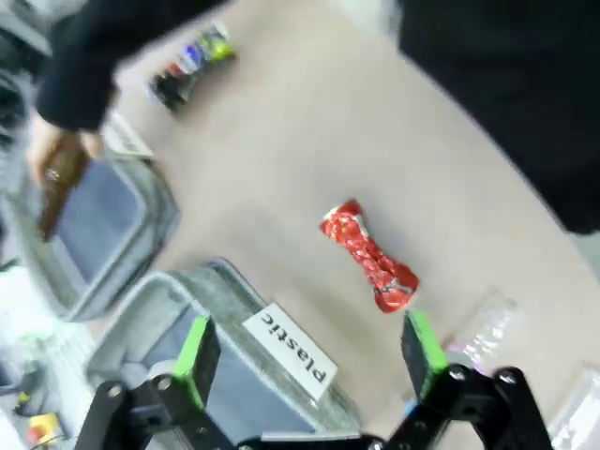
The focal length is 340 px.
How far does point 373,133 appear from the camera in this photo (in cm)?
39.1

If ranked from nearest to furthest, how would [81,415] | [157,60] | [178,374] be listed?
1. [178,374]
2. [157,60]
3. [81,415]

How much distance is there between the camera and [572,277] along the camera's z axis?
33.1cm

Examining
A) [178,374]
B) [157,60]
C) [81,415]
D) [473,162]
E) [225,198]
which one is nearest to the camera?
[178,374]

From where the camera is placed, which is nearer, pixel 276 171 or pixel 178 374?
pixel 178 374

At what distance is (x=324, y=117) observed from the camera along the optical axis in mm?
403

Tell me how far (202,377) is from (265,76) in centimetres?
40.4

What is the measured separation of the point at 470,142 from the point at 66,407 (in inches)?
37.75

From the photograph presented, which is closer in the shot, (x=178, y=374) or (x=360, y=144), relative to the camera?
(x=178, y=374)

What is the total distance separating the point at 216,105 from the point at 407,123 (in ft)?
0.825

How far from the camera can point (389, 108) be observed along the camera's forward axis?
15.33 inches

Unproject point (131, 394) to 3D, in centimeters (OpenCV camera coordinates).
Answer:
(-5.3, 5.1, 9.0)

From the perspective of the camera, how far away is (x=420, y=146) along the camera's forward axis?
0.380 metres

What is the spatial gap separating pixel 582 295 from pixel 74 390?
96.5cm

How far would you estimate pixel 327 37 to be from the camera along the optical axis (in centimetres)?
40.9

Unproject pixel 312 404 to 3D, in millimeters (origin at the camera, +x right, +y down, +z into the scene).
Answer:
(12, 166, 298)

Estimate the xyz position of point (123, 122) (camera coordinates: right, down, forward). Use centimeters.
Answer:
(-27.3, -16.8, 45.6)

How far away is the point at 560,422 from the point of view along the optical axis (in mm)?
310

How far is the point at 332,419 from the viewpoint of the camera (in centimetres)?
29.9

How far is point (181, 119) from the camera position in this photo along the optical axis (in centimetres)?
43.9

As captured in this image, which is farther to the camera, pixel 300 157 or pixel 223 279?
pixel 300 157

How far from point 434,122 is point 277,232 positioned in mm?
235

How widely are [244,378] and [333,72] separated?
40.2cm
